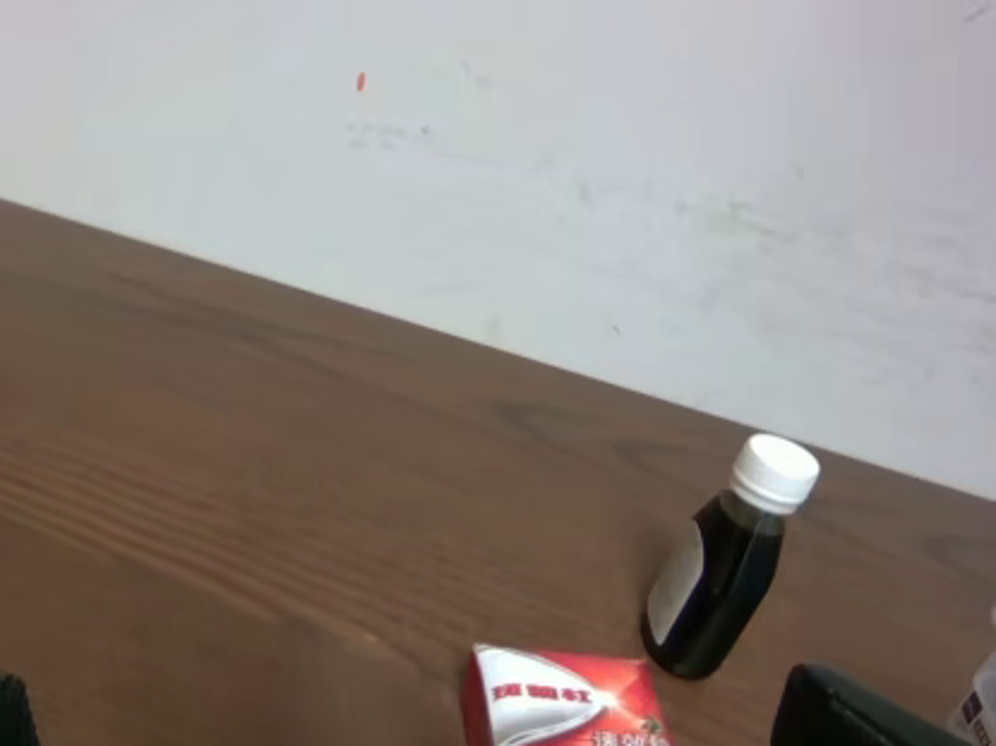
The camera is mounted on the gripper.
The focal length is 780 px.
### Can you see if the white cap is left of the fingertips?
No.

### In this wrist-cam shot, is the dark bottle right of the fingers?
Yes.

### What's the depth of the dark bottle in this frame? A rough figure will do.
328 millimeters.

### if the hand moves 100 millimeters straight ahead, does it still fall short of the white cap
Yes.

